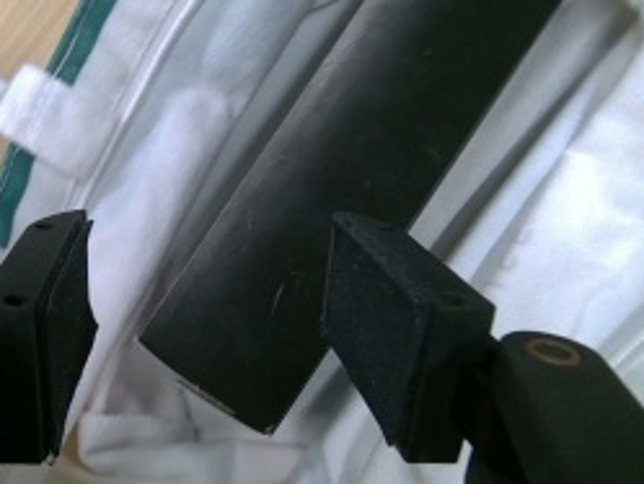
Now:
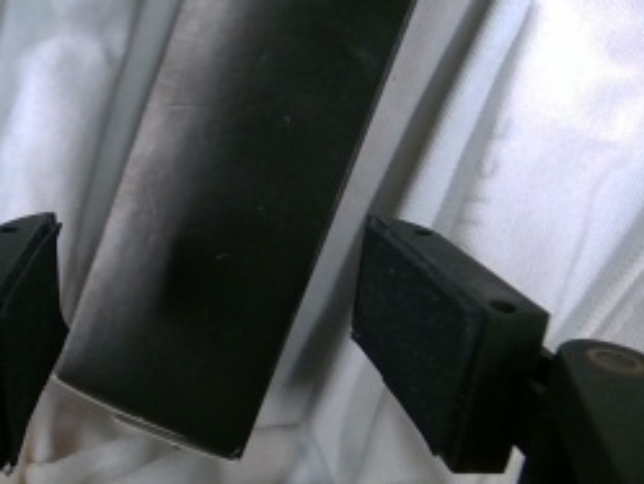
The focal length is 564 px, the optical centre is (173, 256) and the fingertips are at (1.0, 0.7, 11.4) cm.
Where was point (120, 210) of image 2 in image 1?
[222, 222]
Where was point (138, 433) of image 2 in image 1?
[179, 412]
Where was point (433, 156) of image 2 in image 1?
[466, 248]
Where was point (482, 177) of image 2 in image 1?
[502, 269]
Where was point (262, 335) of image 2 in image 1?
[311, 339]
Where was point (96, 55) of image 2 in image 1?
[221, 110]
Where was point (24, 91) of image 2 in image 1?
[163, 121]
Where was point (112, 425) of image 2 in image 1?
[155, 405]
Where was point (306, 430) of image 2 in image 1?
[315, 450]
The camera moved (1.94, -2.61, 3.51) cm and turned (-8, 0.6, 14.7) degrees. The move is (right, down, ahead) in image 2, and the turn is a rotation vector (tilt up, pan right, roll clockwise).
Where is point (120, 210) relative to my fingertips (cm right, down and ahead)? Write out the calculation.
Match in image 1: (222, 222)
Lens distortion: small
With the camera's turn undone = (222, 222) rotated by (8, -0.6, -14.7) degrees = (196, 132)
Parallax in y = 132 - 210 = -78 px
Pixels from centre = 132 - 256 = -124 px
Depth = (focal length × move down - pixels from centre × move ahead) / parallax = (564 × (-2.61) - (-124) × 3.51) / (-78) = (-1472.04 - (-435.24)) / (-78) = -1036.8 / (-78) = 13.3 cm
Right of the camera = (x - centre x) × depth / focal length = (120 - 173) × 13.3 / 564 = -1.2 cm
Down from the camera = (y - centre y) × depth / focal length = (210 - 256) × 13.3 / 564 = -1.1 cm
From the fingertips = (right, down, depth) - fingertips = (-1.2, -1.1, 13.3) - (1.0, 0.7, 11.4) = (-2.2, -1.8, 1.9) cm
Between the fingers? no
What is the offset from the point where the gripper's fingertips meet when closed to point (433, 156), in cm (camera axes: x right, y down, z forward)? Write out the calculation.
Match in image 1: (466, 248)
Lens distortion: small
With the camera's turn undone = (466, 248) rotated by (8, -0.6, -14.7) degrees = (443, 95)
Parallax in y = 95 - 156 = -61 px
Pixels from centre = 95 - 256 = -161 px
Depth = (focal length × move down - pixels from centre × move ahead) / parallax = (564 × (-2.61) - (-161) × 3.51) / (-61) = (-1472.04 - (-565.11)) / (-61) = -906.93 / (-61) = 14.9 cm
Right of the camera = (x - centre x) × depth / focal length = (433 - 173) × 14.9 / 564 = 6.9 cm
Down from the camera = (y - centre y) × depth / focal length = (156 - 256) × 14.9 / 564 = -2.6 cm
From the fingertips = (right, down, depth) - fingertips = (6.9, -2.6, 14.9) - (1.0, 0.7, 11.4) = (5.9, -3.3, 3.5) cm
Between the fingers? no
